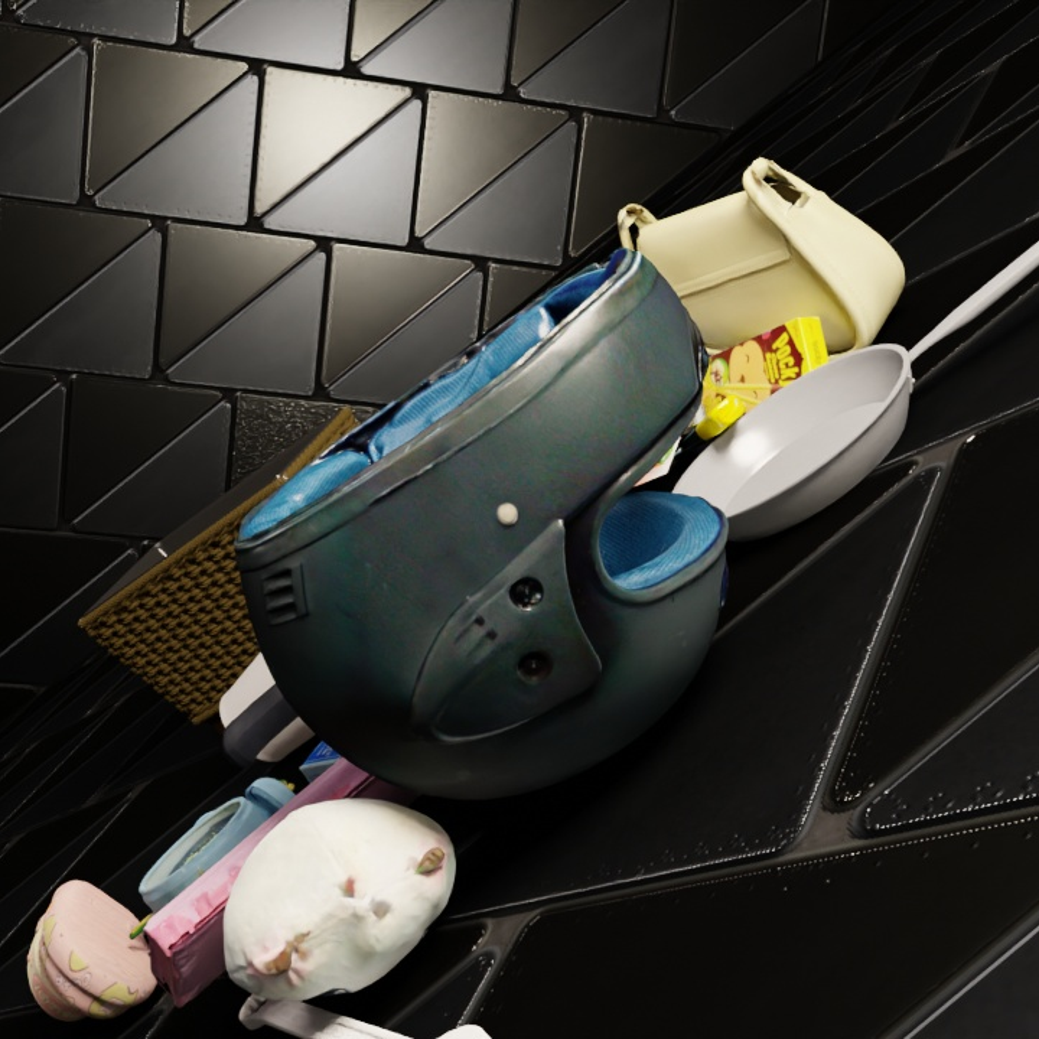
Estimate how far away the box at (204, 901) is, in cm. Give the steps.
Opposite edges: (154, 975), (370, 776)
Actual size ≈ 18.8 cm
Size in pixels = sqrt((370 - 154)^2 + (975 - 776)^2) = 294 px
Focal length ≈ 1320 px
Distance from the camera = focal length * actual size / size in pixels = 1320 * 18.8 / 294 = 84.4 cm
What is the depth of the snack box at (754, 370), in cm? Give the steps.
Opposite edges: (697, 418), (823, 333)
Actual size ≈ 12.9 cm
Size in pixels = sqrt((823 - 697)^2 + (418 - 333)^2) = 152 px
Distance from the camera = focal length * actual size / size in pixels = 1320 * 12.9 / 152 = 112.0 cm
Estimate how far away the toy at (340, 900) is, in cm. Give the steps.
Opposite edges: (227, 900), (448, 900)
Actual size ≈ 12.8 cm
Size in pixels = 448 - 227 = 221 px
Distance from the camera = focal length * actual size / size in pixels = 1320 * 12.8 / 221 = 76.5 cm
